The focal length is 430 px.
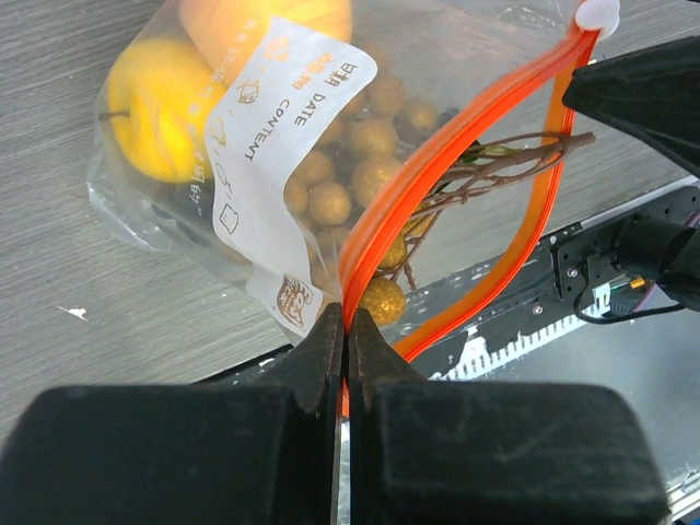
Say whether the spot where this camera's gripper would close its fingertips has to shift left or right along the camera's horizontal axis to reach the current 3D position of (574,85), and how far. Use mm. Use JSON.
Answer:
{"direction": "right", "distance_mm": 74}

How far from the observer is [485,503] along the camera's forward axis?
2.9 cm

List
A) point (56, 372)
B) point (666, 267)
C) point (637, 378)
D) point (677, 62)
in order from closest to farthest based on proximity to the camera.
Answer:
point (677, 62), point (56, 372), point (666, 267), point (637, 378)

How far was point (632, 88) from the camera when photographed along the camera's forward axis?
12.6 centimetres

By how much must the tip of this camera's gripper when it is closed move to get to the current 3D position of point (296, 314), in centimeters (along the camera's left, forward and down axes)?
(1.7, 0.6, 0.1)

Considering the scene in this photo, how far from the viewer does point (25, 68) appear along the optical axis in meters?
0.284

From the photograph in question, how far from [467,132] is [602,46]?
0.392 m

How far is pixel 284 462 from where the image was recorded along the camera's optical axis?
0.126 ft

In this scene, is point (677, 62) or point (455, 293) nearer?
point (677, 62)

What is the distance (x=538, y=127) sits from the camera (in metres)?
0.412

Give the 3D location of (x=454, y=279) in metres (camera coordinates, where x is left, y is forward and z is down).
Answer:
(-0.106, 0.437, 0.015)

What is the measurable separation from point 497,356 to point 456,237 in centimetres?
15.5

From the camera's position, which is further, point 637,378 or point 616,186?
point 637,378

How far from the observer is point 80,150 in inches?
12.08

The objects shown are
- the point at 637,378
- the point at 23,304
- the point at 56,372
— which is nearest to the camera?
the point at 23,304

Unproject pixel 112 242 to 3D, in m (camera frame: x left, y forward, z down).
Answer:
(0.185, 0.331, -0.017)

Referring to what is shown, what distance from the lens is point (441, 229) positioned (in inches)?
16.33

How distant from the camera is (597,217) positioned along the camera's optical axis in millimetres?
469

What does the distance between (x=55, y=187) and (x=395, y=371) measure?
32.4 cm

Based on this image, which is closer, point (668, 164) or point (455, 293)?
point (455, 293)

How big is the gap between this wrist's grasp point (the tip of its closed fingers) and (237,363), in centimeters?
27.4

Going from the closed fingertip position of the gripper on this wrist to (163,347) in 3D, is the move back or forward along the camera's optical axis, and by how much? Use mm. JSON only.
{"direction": "forward", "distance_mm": 219}

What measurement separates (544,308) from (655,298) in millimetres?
168

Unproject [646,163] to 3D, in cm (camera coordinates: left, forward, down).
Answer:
(-32.7, 46.7, -11.1)

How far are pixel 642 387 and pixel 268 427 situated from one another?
696 mm

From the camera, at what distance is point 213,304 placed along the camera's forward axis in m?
0.370

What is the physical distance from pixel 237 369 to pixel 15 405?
0.177 metres
